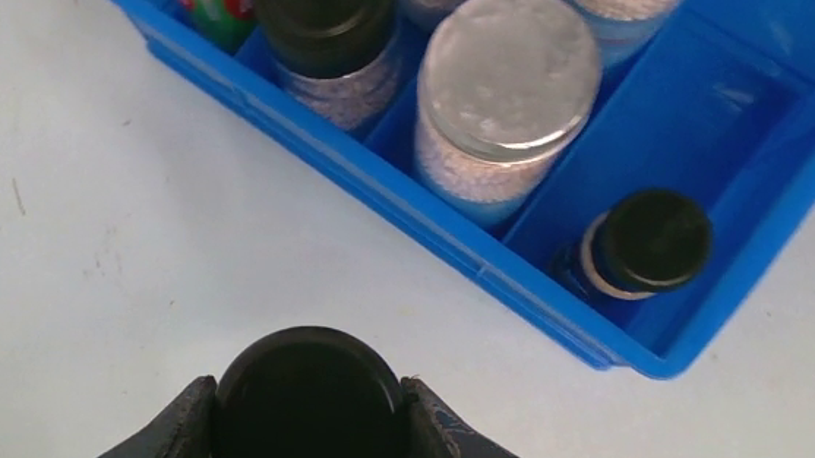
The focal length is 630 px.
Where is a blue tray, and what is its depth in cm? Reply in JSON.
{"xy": [742, 107], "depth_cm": 34.2}
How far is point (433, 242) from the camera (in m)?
0.342
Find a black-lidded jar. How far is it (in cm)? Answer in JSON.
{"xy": [325, 5], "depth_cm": 25.9}
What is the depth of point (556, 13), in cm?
20.8
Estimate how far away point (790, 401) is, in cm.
32.9
